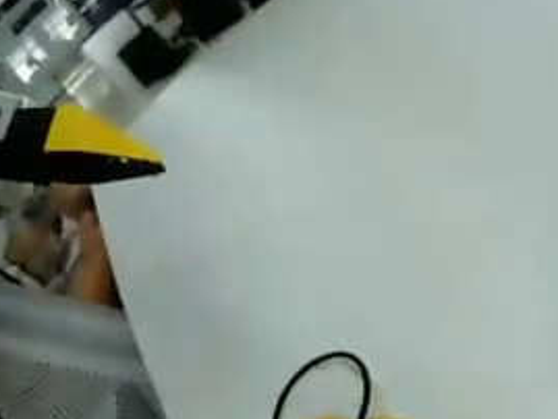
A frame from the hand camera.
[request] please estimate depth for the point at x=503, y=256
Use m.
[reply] The depth is 0.136 metres.
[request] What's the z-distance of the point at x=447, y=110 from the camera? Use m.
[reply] Around 0.200 metres.
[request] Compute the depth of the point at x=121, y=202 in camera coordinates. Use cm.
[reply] It's about 36.2 centimetres away.
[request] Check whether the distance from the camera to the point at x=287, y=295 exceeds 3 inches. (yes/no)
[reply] yes
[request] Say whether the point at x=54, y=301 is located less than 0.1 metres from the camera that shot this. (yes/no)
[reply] no
